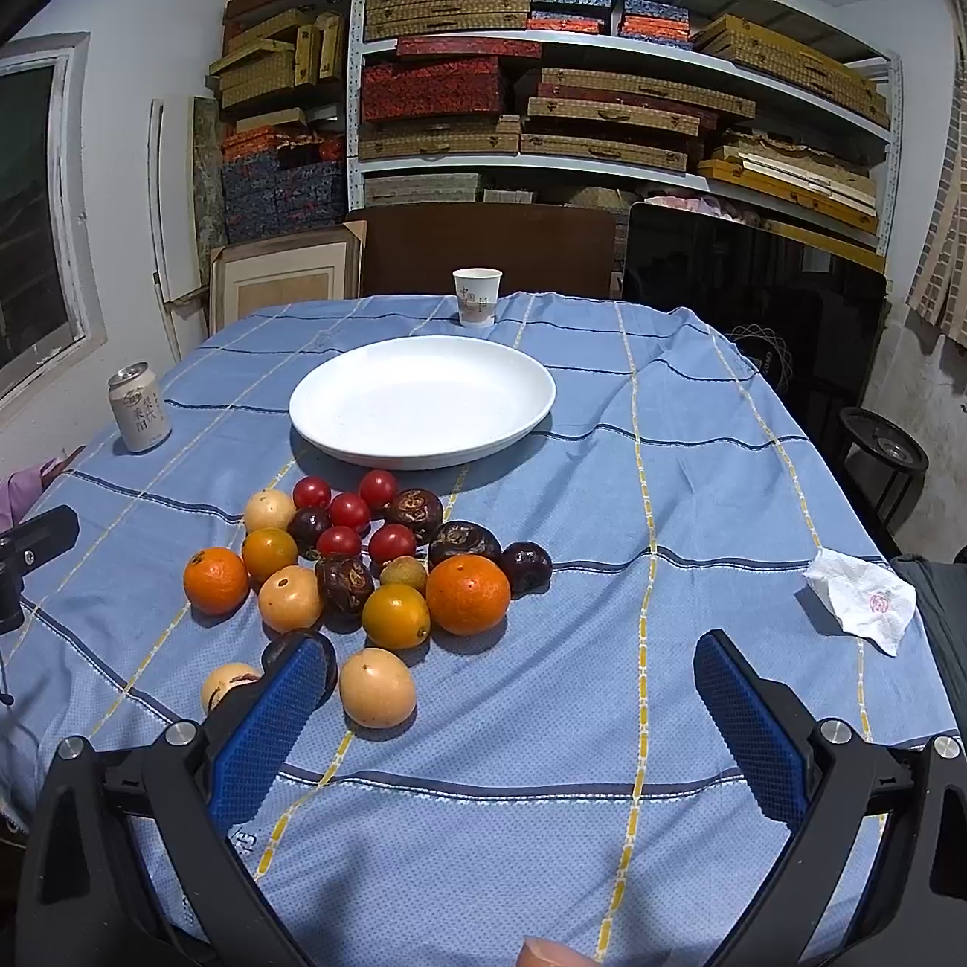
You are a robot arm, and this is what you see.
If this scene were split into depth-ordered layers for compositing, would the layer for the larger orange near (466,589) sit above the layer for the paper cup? yes
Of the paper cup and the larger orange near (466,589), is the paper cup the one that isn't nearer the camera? yes
